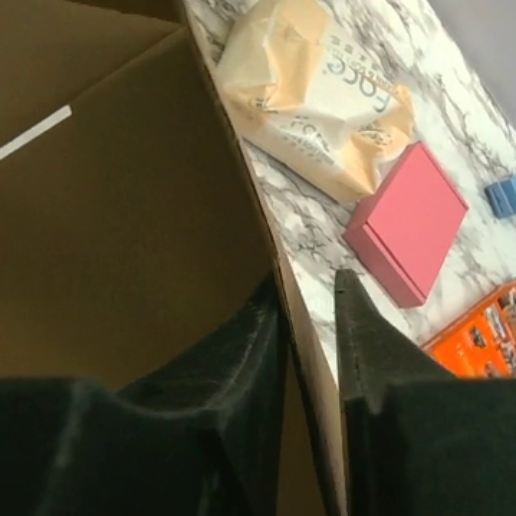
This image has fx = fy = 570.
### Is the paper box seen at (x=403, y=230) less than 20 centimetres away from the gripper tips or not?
No.

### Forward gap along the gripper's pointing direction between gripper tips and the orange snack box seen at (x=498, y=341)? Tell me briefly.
About 14 centimetres along the axis.

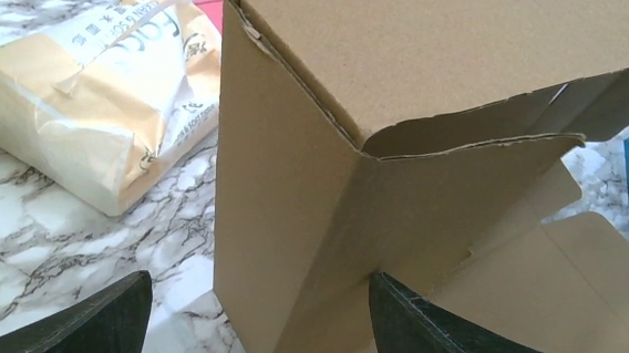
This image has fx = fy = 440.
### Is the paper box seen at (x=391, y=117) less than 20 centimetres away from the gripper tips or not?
Yes.

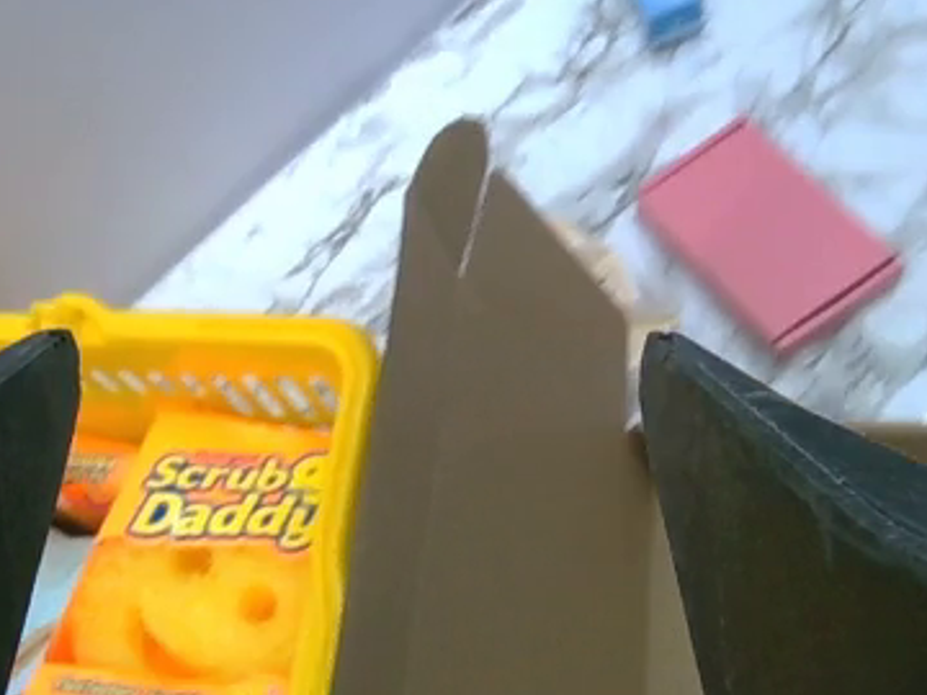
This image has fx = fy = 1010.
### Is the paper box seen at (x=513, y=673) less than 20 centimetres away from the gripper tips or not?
No.

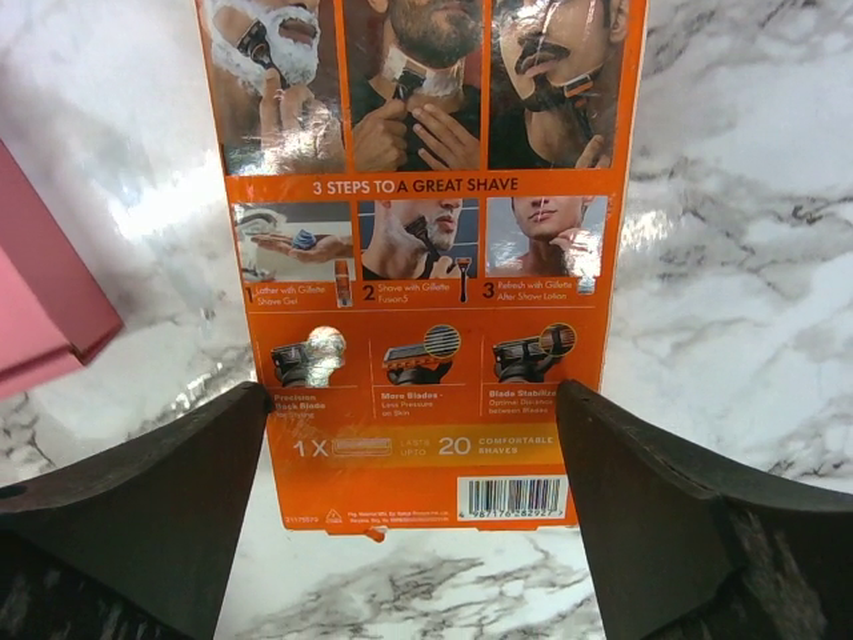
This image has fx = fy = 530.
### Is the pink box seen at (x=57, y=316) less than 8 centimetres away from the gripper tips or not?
No.

